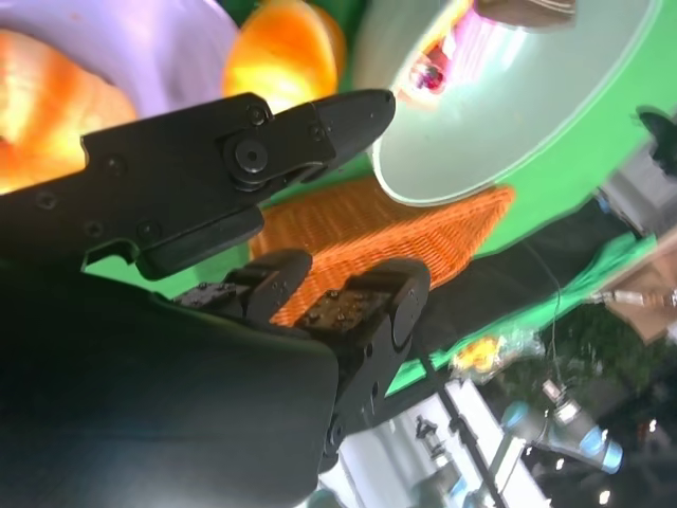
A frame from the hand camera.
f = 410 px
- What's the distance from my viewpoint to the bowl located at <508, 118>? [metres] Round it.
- 0.34 metres
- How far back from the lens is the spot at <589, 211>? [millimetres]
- 1143 millimetres
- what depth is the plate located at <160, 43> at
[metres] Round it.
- 0.22 metres
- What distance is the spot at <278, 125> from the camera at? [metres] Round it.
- 0.09 metres
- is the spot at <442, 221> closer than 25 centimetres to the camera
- No
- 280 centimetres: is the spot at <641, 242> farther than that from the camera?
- No
